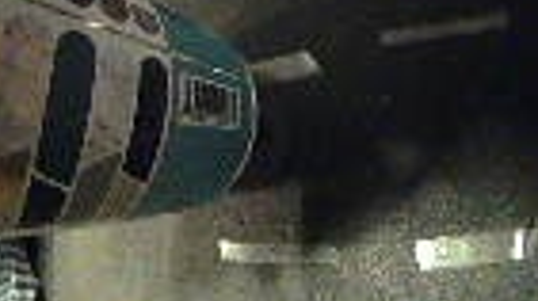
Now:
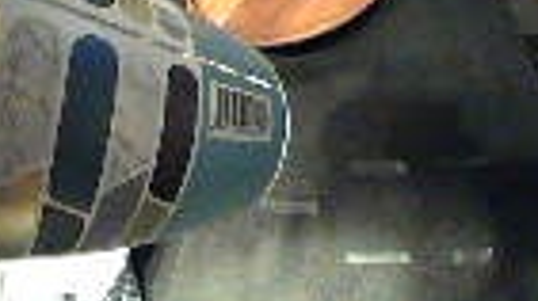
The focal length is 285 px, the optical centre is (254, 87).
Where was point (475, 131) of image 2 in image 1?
out of view
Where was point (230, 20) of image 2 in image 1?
out of view
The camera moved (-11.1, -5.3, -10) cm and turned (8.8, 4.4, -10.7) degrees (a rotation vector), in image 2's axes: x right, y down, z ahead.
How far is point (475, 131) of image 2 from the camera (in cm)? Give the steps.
Match in image 1: out of view, so can't triangulate
Depth by eye ≈ 20.7 cm
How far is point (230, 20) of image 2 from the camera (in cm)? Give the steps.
Match in image 1: out of view, so can't triangulate
Depth by eye ≈ 31.4 cm
